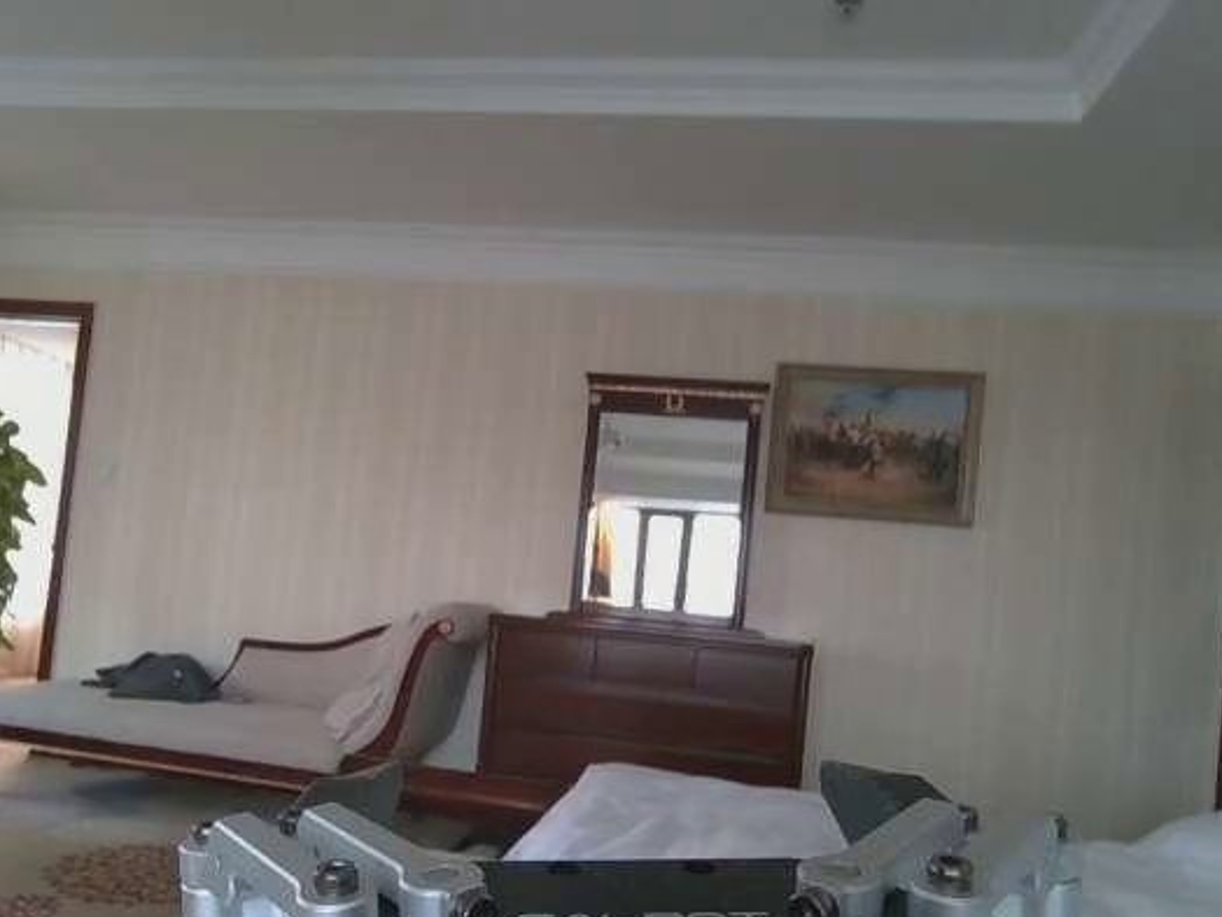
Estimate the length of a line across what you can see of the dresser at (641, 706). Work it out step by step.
Physical size: about 109.0 cm
Edges: (486, 693), (804, 720)
Size in the image = sqrt((804 - 486)^2 + (720 - 693)^2) = 319 px
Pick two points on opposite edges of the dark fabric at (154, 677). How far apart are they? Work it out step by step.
Physical size: about 43.8 cm
Edges: (99, 677), (211, 677)
Size in the image = 211 - 99 = 112 px
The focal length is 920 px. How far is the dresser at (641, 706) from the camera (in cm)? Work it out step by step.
Distance from the camera = focal length * physical size / size in the image = 920 * 109.0 / 319 = 314.4 cm
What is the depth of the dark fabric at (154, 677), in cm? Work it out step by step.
Distance from the camera = focal length * physical size / size in the image = 920 * 43.8 / 112 = 359.8 cm
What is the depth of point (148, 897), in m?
2.478
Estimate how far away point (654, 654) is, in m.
3.154
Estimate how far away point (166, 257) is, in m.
3.917
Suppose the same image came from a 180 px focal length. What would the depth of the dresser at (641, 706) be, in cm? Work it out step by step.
Distance from the camera = focal length * physical size / size in the image = 180 * 109.0 / 319 = 61.5 cm
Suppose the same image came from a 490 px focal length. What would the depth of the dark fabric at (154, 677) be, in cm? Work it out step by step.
Distance from the camera = focal length * physical size / size in the image = 490 * 43.8 / 112 = 191.6 cm
